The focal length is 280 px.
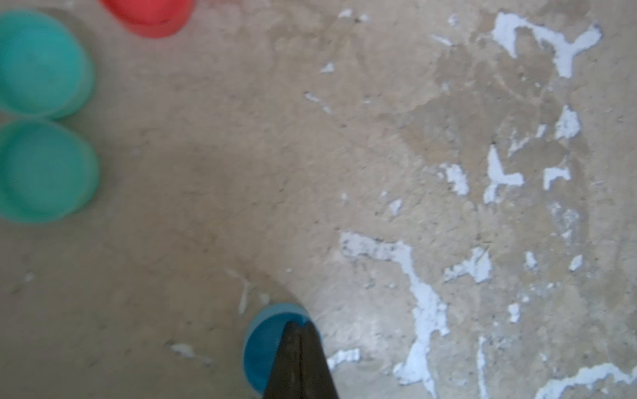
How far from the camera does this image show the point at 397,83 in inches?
4.23

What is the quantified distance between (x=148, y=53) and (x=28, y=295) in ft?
0.246

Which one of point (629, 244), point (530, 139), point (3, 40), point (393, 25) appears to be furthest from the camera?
point (629, 244)

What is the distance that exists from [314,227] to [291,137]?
3.1 centimetres

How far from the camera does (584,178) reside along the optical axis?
0.453 feet

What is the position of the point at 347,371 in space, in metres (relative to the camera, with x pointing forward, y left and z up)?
(0.109, -0.010, -0.058)

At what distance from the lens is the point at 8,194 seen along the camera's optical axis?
0.234 ft

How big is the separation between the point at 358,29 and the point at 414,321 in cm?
10.6

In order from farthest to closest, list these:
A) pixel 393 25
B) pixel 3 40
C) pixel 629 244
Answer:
pixel 629 244 → pixel 393 25 → pixel 3 40

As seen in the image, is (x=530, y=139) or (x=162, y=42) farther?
(x=530, y=139)

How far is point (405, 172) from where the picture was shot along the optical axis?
11.1 cm

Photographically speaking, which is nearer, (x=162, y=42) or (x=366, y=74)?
(x=162, y=42)

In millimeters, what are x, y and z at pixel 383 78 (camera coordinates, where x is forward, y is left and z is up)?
(105, -24, 43)

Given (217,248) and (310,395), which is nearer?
(310,395)

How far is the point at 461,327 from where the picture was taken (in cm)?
12.3

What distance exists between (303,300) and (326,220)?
0.028m

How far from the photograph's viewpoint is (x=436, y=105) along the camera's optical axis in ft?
0.370

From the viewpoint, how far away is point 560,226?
13.5cm

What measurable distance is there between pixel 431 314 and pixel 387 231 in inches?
1.46

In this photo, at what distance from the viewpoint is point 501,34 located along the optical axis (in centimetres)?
12.0

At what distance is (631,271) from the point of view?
5.92 inches

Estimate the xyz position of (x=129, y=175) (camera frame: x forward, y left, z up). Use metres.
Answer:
(0.083, 0.058, 0.007)
